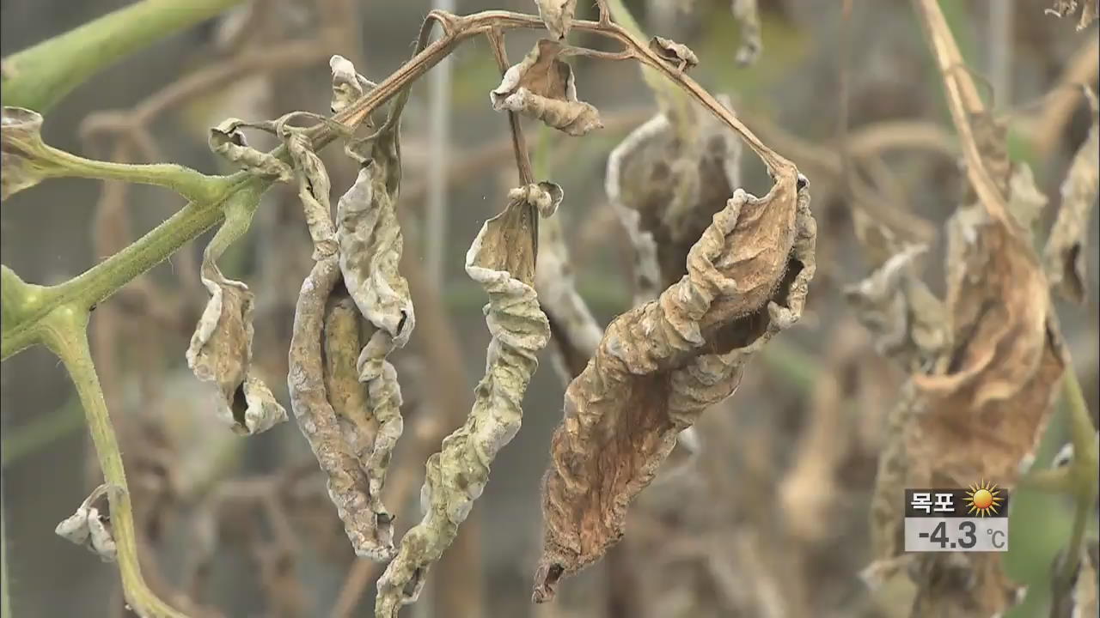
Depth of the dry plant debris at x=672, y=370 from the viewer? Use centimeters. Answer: 27.8 cm
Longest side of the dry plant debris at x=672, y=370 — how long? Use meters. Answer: 0.075 m
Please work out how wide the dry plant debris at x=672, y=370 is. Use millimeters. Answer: 20 mm
